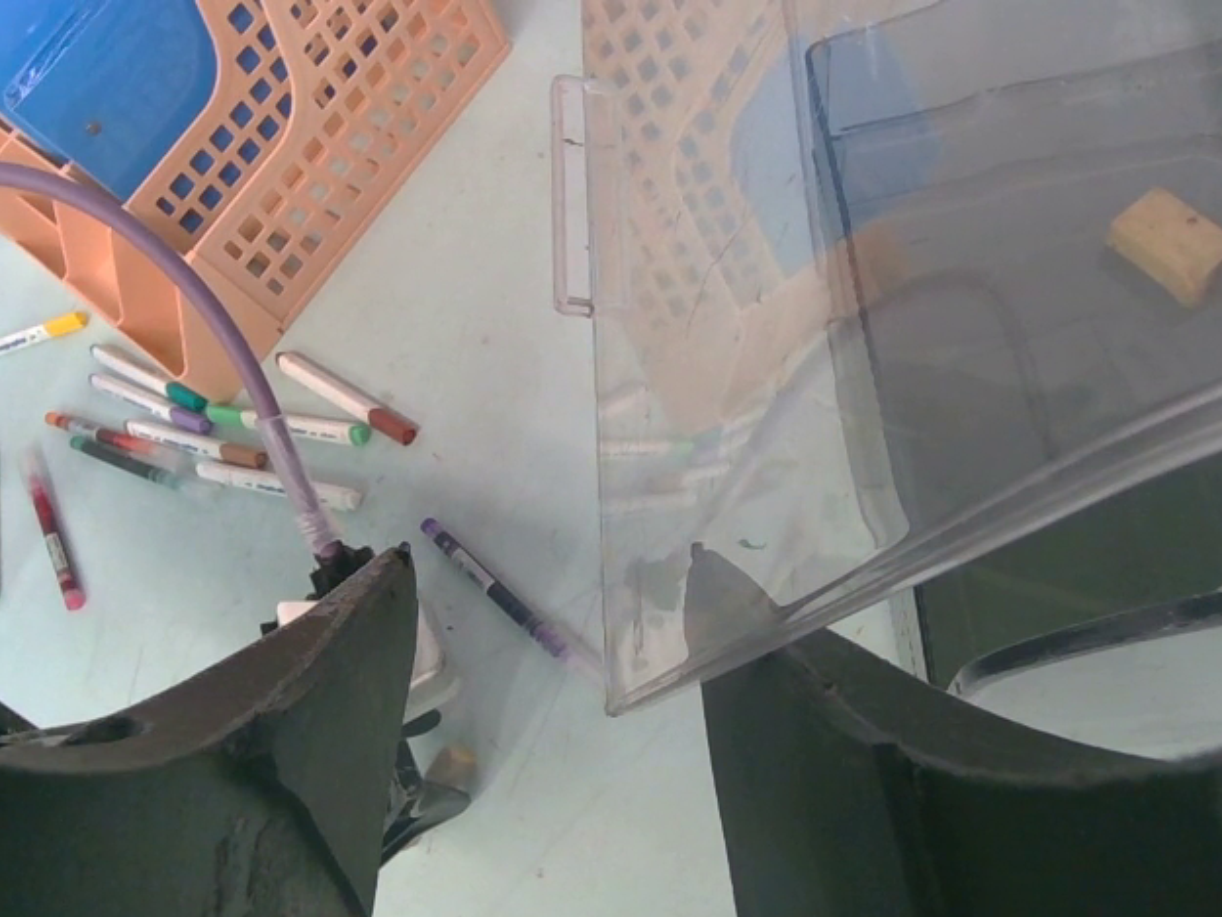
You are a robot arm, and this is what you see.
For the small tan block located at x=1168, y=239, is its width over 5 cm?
no
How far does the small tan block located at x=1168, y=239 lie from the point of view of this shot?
approximately 28.8 cm
